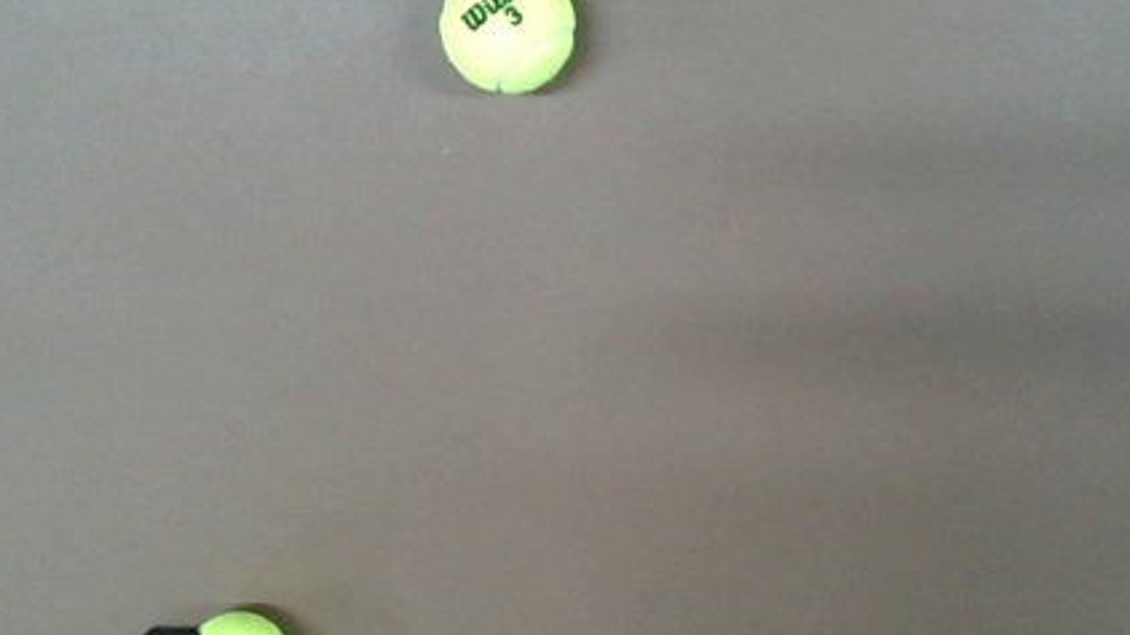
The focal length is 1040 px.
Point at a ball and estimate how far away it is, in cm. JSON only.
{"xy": [504, 25], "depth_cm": 50.5}
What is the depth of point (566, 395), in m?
0.617
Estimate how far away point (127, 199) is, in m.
0.598
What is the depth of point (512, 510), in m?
0.637
